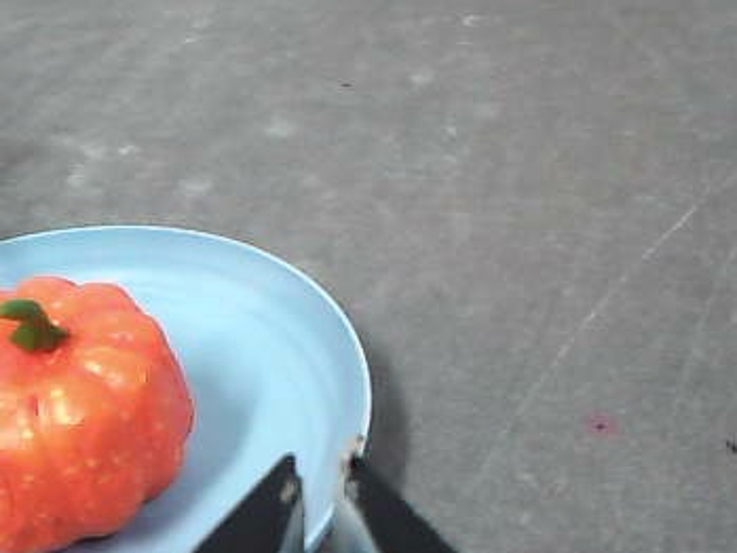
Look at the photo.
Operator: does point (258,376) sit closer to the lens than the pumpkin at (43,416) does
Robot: Nope
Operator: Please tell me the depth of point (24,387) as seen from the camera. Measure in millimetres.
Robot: About 235 millimetres
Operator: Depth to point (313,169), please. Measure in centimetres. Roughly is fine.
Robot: About 43 centimetres
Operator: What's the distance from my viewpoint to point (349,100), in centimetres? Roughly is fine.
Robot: About 49 centimetres
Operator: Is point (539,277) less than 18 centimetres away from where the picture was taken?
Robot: Nope
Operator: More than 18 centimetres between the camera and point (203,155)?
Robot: Yep
